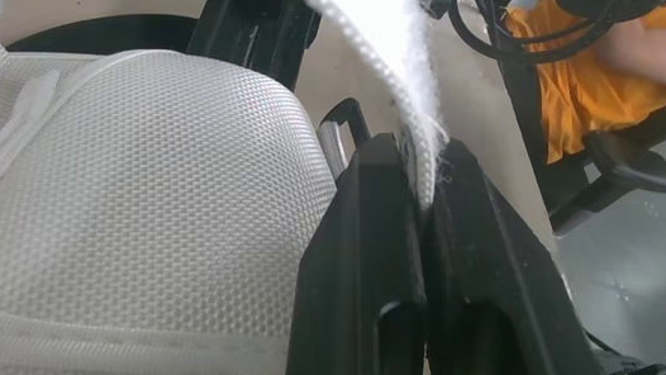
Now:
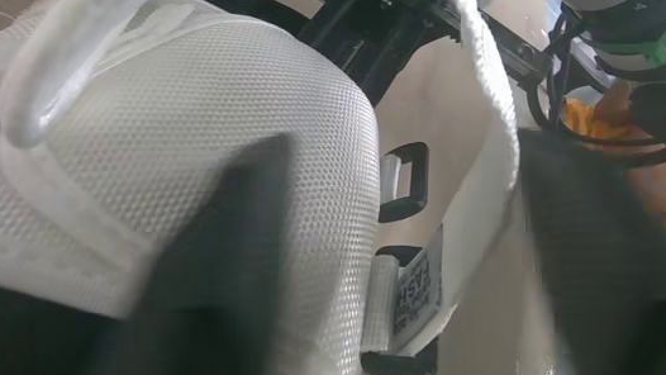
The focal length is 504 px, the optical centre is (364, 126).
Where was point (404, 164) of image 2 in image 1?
[341, 125]
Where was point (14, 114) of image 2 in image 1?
out of view
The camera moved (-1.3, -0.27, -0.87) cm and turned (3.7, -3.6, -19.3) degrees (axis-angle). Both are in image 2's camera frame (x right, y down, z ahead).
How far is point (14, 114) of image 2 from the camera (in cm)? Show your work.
Match in image 1: out of view, so can't triangulate
Depth ~ 8.5 cm
